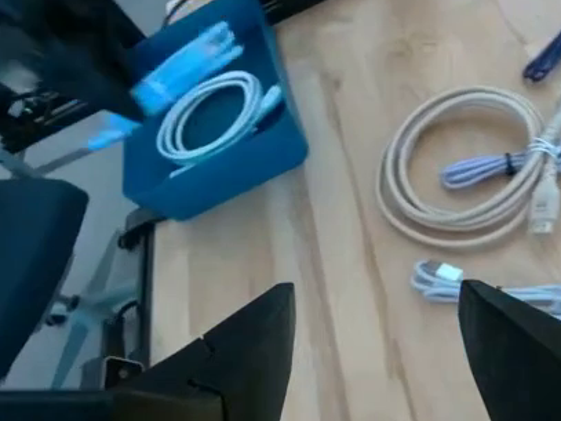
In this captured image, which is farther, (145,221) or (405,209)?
(145,221)

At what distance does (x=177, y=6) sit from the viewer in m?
0.715

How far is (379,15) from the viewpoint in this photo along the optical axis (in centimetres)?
51.4

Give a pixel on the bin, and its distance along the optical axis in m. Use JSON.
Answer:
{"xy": [235, 170], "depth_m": 0.442}

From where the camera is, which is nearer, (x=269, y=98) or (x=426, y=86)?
(x=426, y=86)

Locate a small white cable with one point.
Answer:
(532, 296)

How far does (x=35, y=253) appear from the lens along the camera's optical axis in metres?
1.125

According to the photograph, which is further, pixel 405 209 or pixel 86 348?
pixel 86 348

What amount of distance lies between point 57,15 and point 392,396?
348mm

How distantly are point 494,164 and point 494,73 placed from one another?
0.377 feet

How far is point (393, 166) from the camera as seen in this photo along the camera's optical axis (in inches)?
15.31

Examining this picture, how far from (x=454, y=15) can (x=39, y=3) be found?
380 millimetres

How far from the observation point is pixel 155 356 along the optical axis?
0.428 m

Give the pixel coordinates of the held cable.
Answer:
[186,65]

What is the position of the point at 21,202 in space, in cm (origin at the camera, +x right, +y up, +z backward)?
(-67.3, 2.0, -124.7)

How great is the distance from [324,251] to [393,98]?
17.5 cm

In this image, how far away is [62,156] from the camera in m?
2.333

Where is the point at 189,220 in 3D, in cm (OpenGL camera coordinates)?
(-9.6, -1.1, -49.5)

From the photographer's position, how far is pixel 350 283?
0.369 meters

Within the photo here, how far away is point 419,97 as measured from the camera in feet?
1.411
